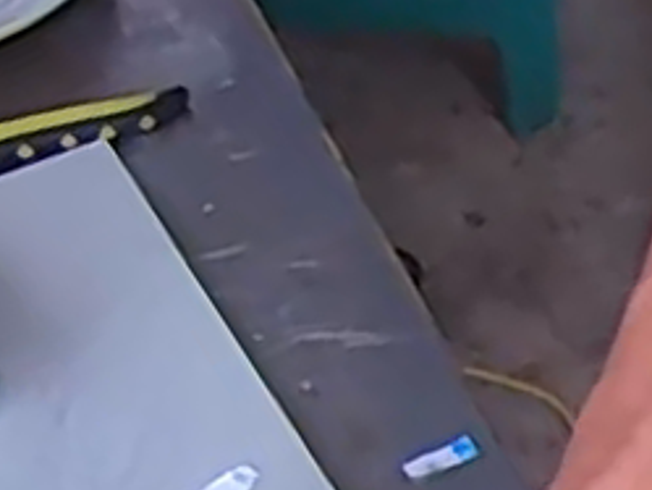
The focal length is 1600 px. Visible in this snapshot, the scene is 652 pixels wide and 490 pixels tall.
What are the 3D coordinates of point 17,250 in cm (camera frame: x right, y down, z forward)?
(-12.2, 0.2, 62.7)

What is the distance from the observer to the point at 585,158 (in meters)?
1.726

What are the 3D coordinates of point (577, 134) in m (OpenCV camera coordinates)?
(0.273, -0.120, 1.752)

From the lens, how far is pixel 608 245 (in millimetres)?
1619

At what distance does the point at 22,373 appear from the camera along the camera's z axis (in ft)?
1.901

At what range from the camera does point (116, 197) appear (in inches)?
25.57

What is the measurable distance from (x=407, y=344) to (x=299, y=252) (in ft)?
0.219

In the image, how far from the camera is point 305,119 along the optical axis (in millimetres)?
685

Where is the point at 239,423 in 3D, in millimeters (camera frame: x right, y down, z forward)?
(-30, 63, 562)

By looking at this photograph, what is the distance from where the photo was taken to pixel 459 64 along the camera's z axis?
177.9 cm

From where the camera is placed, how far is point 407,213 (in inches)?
70.72

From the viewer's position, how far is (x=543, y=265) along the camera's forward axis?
159.6 centimetres

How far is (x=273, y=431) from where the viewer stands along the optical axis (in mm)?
561
